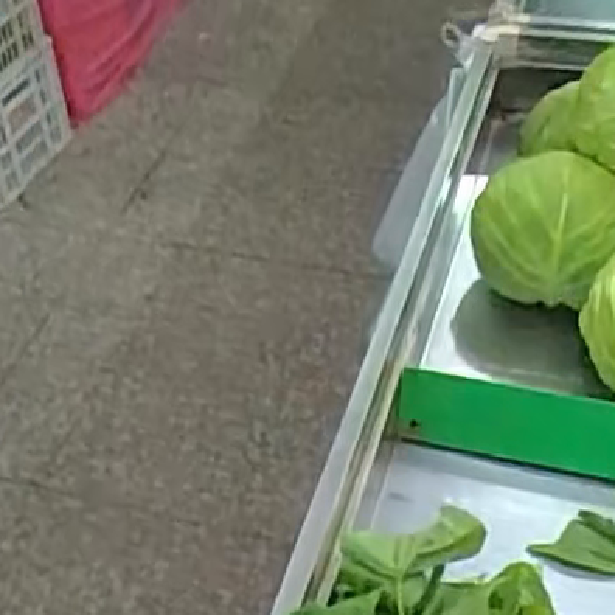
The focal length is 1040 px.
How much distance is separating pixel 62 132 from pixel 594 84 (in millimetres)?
1639

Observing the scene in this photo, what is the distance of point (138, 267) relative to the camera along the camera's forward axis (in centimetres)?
205.8

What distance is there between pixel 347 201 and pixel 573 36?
1032 mm

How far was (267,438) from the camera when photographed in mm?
1683

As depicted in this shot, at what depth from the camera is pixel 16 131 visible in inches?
83.06

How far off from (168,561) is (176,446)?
210mm

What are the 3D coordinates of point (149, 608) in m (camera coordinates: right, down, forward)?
(-0.229, 0.436, 1.508)

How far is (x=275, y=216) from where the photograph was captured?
2143 millimetres

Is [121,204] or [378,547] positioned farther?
[121,204]

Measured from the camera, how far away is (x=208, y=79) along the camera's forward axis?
99.92 inches

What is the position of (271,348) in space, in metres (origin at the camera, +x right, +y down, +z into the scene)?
(-0.063, 0.071, 1.784)

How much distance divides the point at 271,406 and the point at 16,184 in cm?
74.6

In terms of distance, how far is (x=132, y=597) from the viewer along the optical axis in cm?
152.3

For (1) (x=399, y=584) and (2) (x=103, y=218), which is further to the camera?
(2) (x=103, y=218)

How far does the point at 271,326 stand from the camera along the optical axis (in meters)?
1.848

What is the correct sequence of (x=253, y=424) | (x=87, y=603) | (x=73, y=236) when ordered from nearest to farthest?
1. (x=87, y=603)
2. (x=253, y=424)
3. (x=73, y=236)

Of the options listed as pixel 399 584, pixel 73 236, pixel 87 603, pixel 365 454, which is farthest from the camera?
pixel 73 236

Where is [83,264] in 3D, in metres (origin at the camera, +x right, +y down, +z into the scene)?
(-0.446, -0.085, 2.061)

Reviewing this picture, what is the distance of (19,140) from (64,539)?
36.02 inches

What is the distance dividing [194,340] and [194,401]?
0.557 feet

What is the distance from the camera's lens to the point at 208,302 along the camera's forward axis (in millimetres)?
1951

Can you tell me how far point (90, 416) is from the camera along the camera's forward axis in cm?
174.6
